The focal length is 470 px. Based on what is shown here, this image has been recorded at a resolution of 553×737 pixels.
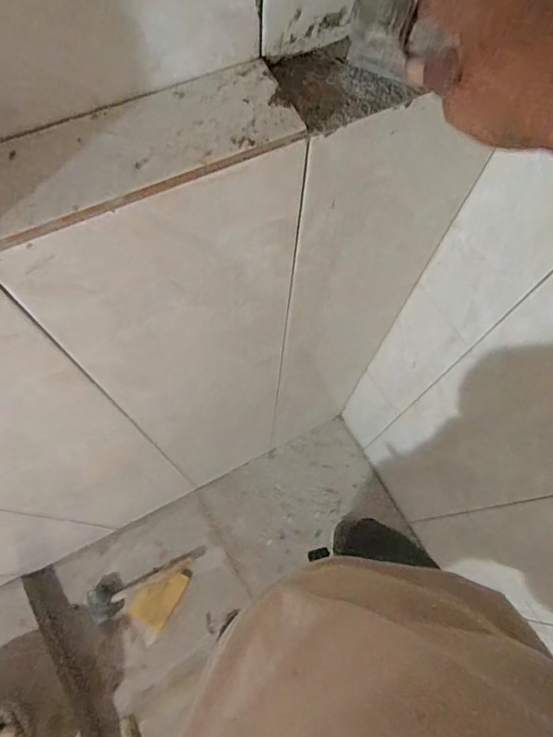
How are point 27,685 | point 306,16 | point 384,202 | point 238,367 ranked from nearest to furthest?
point 306,16 → point 384,202 → point 238,367 → point 27,685

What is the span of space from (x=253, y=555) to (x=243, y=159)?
3.738 ft

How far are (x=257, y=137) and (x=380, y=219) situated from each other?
229 mm

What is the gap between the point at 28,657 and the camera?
114.4 centimetres

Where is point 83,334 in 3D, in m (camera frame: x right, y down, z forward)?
(-0.176, -0.031, 0.428)

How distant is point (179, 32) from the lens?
1.031ft

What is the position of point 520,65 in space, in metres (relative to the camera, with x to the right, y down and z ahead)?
(0.129, -0.161, 0.248)

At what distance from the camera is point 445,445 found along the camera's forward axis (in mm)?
936

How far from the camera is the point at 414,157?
0.433m

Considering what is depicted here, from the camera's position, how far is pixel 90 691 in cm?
114.5

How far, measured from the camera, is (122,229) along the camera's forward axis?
0.339 m

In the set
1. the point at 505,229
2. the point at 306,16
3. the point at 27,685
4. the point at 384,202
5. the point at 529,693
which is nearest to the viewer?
the point at 529,693

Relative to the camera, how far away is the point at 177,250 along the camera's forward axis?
0.394 metres

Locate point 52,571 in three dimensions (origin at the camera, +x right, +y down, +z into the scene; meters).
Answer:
(-0.577, 0.523, 1.204)

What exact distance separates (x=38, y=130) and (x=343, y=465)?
1.154 meters

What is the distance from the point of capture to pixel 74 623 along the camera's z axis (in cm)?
119.0

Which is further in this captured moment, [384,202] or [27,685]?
[27,685]

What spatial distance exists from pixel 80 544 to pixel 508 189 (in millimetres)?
1230

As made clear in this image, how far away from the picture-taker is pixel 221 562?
1250 millimetres

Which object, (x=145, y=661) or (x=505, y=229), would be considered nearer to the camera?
(x=505, y=229)

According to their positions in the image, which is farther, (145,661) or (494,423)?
(145,661)

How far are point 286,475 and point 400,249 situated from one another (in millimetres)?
856

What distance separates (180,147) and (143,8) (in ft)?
0.263
